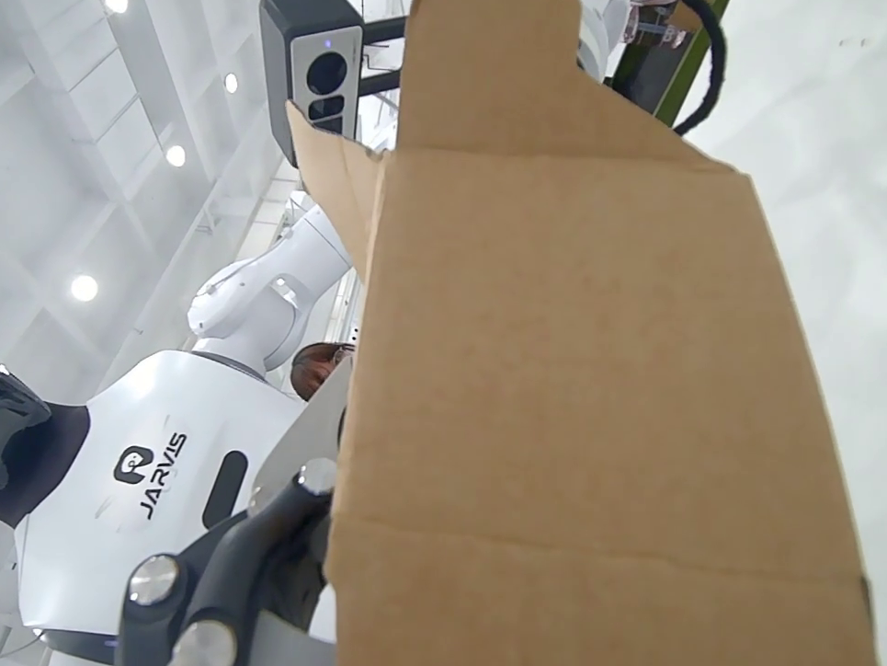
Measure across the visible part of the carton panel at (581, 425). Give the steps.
Real size ~ 7.0 cm
Endpoints: (343, 443), (825, 407)
Apparent size = sqrt((825 - 343)**2 + (443 - 407)**2) = 483 px
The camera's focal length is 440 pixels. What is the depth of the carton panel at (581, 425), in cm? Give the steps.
Depth = focal length * real size / apparent size = 440 * 7.0 / 483 = 6.4 cm
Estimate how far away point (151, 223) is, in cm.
488.7
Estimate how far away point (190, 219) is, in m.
5.380
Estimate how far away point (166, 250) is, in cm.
511.5
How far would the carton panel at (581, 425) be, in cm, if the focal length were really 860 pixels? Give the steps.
Depth = focal length * real size / apparent size = 860 * 7.0 / 483 = 12.5 cm
